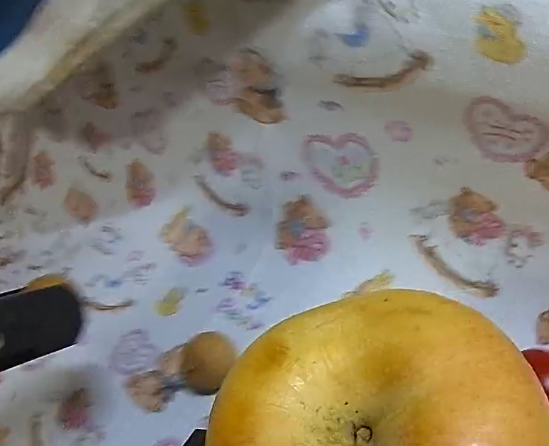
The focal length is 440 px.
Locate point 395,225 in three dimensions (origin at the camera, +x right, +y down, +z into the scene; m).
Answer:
(0.052, 0.000, 0.183)

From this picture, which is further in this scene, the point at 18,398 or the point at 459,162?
the point at 18,398

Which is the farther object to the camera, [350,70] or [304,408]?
[350,70]

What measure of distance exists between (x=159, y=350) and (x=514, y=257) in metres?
0.165

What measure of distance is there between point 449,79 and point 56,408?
22.4 cm

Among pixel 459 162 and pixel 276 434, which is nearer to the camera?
pixel 276 434

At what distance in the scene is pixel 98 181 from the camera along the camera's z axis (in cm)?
31.4

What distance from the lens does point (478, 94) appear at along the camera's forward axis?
0.416ft

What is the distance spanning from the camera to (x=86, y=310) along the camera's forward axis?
0.781 ft

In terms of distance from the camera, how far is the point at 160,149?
0.260 metres

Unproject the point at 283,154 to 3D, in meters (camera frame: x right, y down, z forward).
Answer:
(0.003, -0.032, 0.204)

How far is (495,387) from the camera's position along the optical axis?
2.74 inches

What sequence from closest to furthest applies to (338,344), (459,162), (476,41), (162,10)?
1. (338,344)
2. (476,41)
3. (459,162)
4. (162,10)

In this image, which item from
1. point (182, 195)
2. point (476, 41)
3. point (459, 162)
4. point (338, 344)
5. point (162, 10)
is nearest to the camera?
point (338, 344)

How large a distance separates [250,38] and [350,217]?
0.302 feet

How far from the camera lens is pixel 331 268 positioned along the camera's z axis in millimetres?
204

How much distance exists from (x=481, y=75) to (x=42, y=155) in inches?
13.84

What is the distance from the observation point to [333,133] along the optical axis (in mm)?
179

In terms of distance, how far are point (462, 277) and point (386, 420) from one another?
0.369 ft

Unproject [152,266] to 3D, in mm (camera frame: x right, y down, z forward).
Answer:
(-73, 23, 252)

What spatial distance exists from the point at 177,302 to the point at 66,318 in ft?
0.341

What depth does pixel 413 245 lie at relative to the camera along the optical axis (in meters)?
0.180

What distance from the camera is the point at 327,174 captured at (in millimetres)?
194
